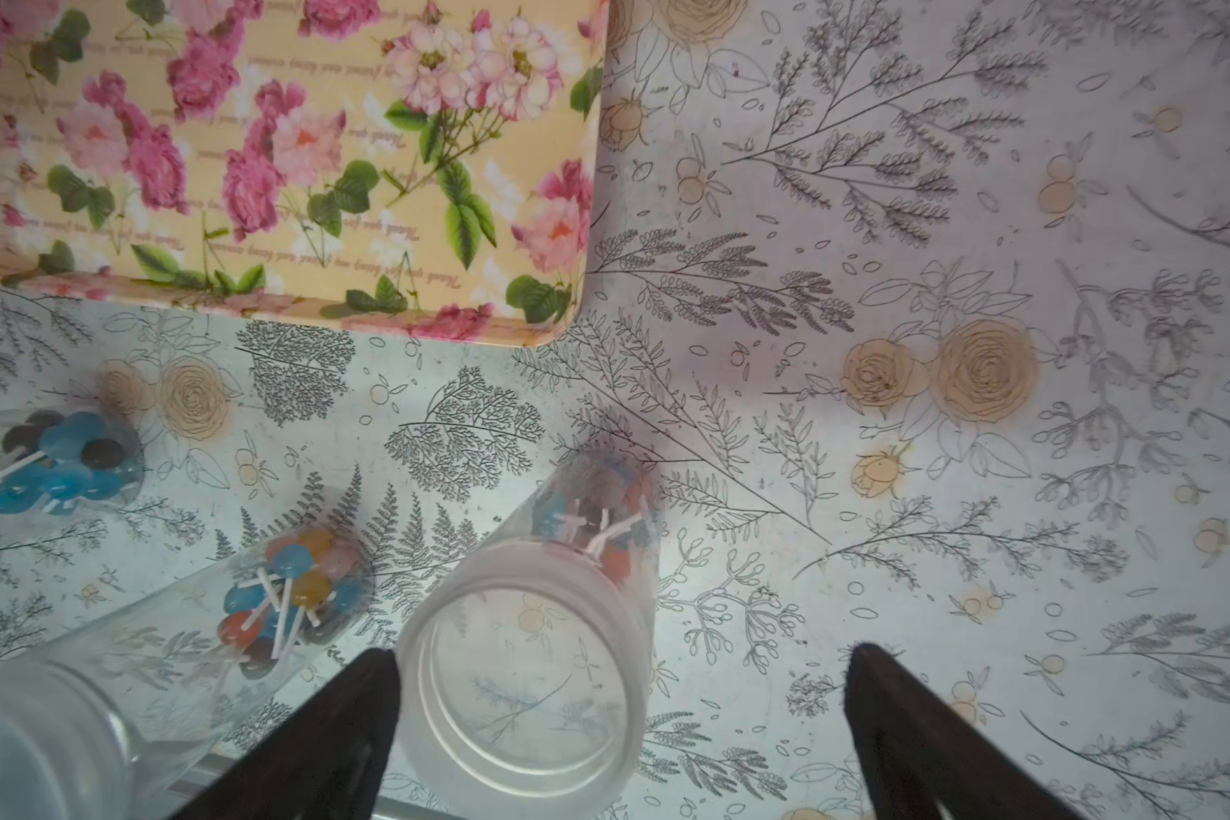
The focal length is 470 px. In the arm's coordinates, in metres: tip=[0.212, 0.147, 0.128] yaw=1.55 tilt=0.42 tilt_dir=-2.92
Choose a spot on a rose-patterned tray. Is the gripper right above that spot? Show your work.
Rose-patterned tray: at (283, 144)
Spot straight below the gripper: (628, 645)
Gap right in the picture ≈ -0.163 m
Gap up in the picture ≈ 0.154 m
Picture right, in the arm's axes = (cos(yaw), sin(yaw)) = (cos(1.55), sin(1.55)) = (0.021, 1.000)
Picture up, in the arm's axes = (-sin(yaw), cos(yaw)) = (-1.000, 0.021)
Move = gap right × picture right + gap up × picture up = -0.163 × (0.021, 1.000) + 0.154 × (-1.000, 0.021) = (-0.157, -0.160) m
Target = tip + move = (0.212, 0.147) + (-0.157, -0.160) = (0.055, -0.013) m
Distance to move = √((-0.157)² + (-0.160)²) = 0.224 m
Lined up (within 0.02 m)? 0.224 ≥ 0.02, so no
